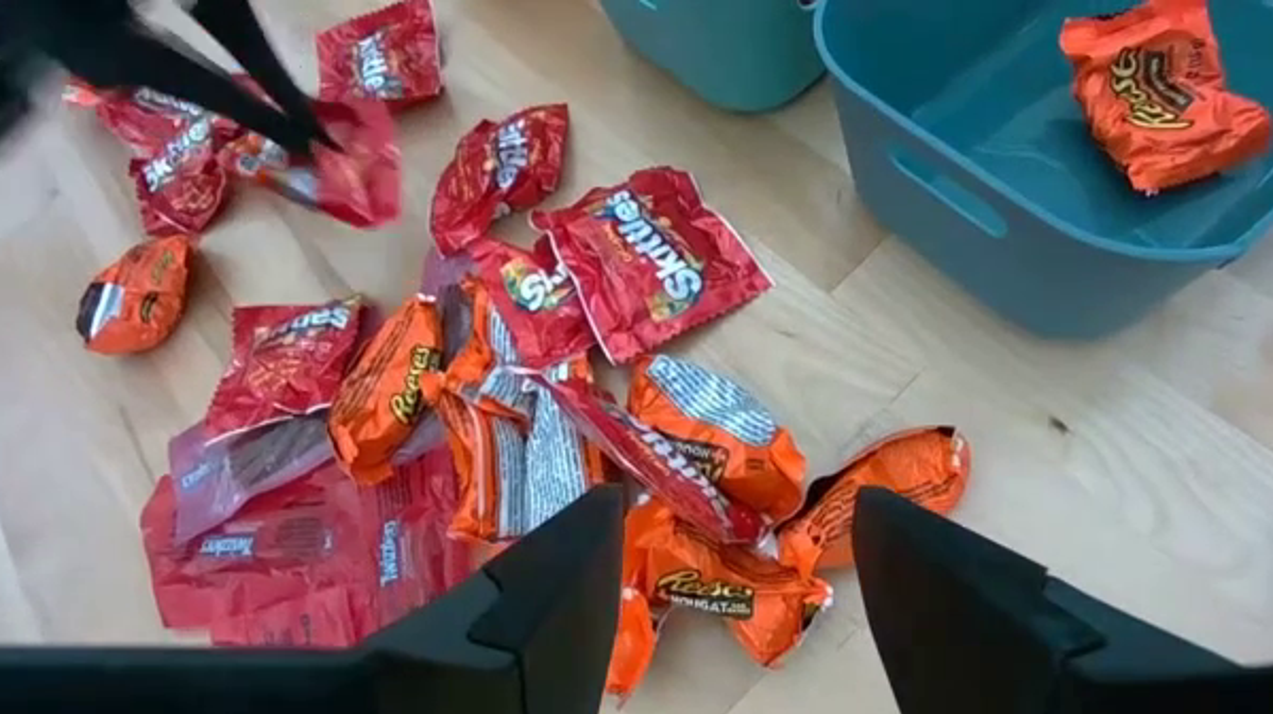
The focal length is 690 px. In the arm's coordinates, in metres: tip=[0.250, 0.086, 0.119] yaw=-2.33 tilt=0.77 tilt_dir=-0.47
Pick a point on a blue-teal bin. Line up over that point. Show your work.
Blue-teal bin: pixel (987, 179)
Spot straight below the gripper: (803, 572)
Error right in the image ≈ 0.058 m
Error up in the image ≈ 0.095 m
Image right, in the arm's axes = (cos(yaw), sin(yaw)) = (cos(-2.33), sin(-2.33)) = (-0.688, -0.725)
Image up, in the arm's axes = (-sin(yaw), cos(yaw)) = (0.725, -0.688)
Move = error right × image right + error up × image up = 0.058 × (-0.688, -0.725) + 0.095 × (0.725, -0.688) = (0.029, -0.107) m
Target = tip + move = (0.250, 0.086) + (0.029, -0.107) = (0.279, -0.021) m
Length of the move = √(0.029² + (-0.107)²) = 0.111 m
Already lined up (within 0.02 m)? 0.111 ≥ 0.02, so no
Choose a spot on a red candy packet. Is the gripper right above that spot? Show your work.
Red candy packet: pixel (662, 264)
Spot straight below the gripper: (803, 572)
Error right in the image ≈ -0.049 m
Error up in the image ≈ 0.119 m
Image right, in the arm's axes = (cos(yaw), sin(yaw)) = (cos(-2.33), sin(-2.33)) = (-0.688, -0.725)
Image up, in the arm's axes = (-sin(yaw), cos(yaw)) = (0.725, -0.688)
Move = error right × image right + error up × image up = -0.049 × (-0.688, -0.725) + 0.119 × (0.725, -0.688) = (0.120, -0.046) m
Target = tip + move = (0.250, 0.086) + (0.120, -0.046) = (0.370, 0.040) m
Length of the move = √(0.120² + (-0.046)²) = 0.129 m
Lined up (within 0.02 m)? 0.129 ≥ 0.02, so no
